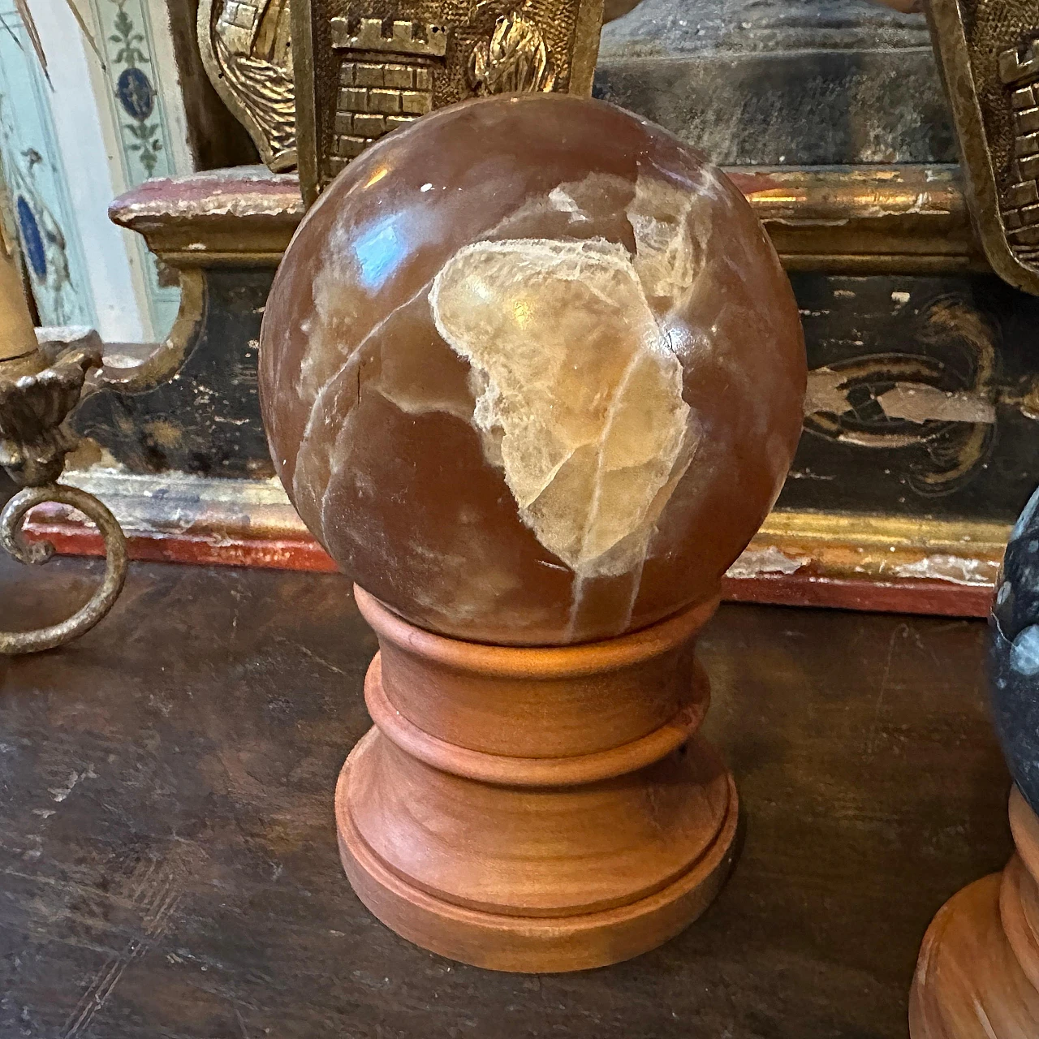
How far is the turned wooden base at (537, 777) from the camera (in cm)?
28.9
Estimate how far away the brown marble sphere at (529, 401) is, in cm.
24.2
